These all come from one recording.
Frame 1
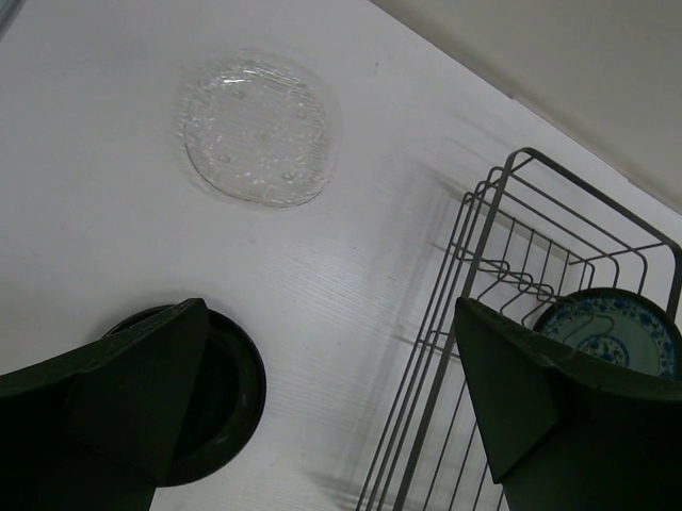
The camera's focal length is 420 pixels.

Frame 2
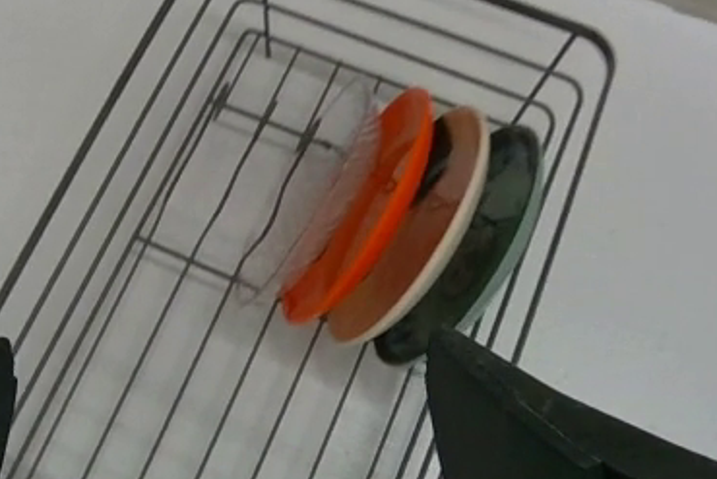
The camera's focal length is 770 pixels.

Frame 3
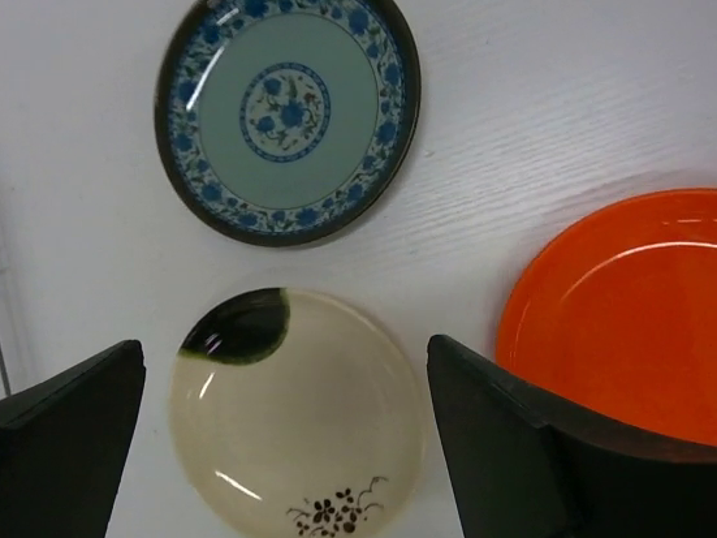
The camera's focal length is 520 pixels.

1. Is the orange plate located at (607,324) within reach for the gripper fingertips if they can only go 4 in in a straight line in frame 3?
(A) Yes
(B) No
B
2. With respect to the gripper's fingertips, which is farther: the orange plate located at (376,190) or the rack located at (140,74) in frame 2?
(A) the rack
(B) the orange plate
A
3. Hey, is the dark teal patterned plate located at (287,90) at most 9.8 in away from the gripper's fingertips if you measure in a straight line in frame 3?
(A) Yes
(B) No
A
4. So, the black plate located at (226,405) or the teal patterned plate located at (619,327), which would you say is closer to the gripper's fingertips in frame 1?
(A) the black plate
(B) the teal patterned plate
A
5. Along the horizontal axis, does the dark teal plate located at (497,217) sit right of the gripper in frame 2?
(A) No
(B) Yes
B
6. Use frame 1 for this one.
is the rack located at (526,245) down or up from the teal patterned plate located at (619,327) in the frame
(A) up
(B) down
A
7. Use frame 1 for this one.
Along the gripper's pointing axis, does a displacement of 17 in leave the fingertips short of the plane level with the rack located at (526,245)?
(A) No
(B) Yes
A
